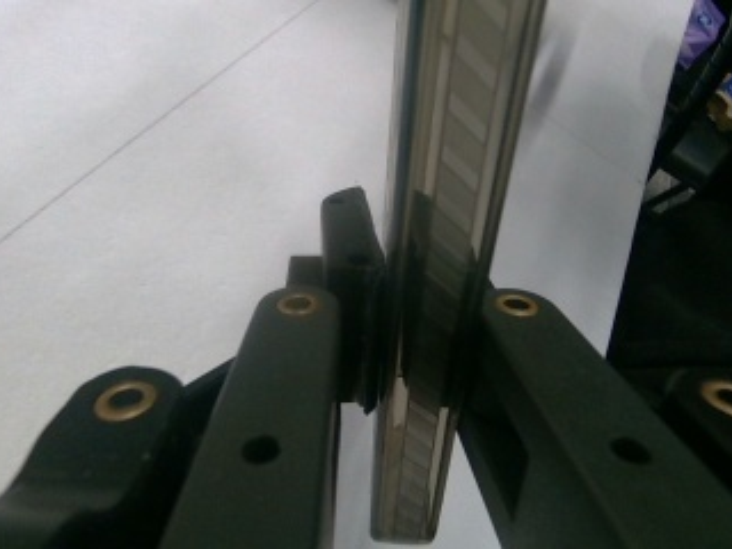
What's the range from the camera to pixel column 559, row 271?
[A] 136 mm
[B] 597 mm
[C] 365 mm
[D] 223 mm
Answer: D
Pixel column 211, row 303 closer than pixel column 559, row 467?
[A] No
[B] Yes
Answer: A
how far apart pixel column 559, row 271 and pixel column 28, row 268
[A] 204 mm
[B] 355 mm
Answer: A
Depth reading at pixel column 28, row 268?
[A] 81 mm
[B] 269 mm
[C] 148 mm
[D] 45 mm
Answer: C
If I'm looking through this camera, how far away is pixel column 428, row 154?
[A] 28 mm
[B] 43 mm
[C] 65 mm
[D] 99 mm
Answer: C
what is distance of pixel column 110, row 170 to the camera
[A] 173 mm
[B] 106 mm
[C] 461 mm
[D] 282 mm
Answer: A
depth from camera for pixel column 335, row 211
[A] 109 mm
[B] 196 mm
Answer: A
